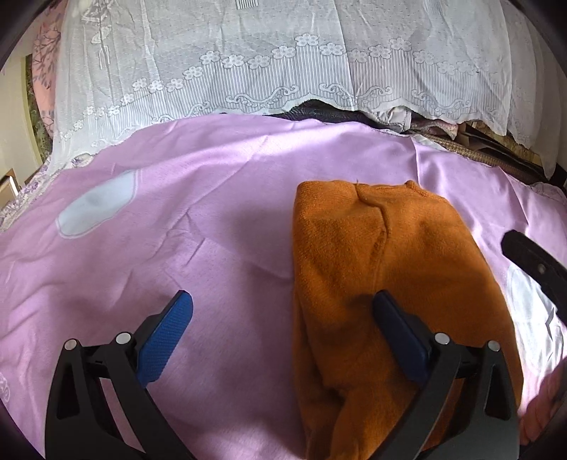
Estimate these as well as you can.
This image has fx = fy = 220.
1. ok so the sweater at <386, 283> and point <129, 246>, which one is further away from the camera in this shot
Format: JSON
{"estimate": "point <129, 246>"}
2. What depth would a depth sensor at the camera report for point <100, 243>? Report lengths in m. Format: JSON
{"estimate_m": 0.168}
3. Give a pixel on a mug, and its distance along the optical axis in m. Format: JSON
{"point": null, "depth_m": null}
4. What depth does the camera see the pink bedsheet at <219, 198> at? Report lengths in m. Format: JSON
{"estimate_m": 0.214}
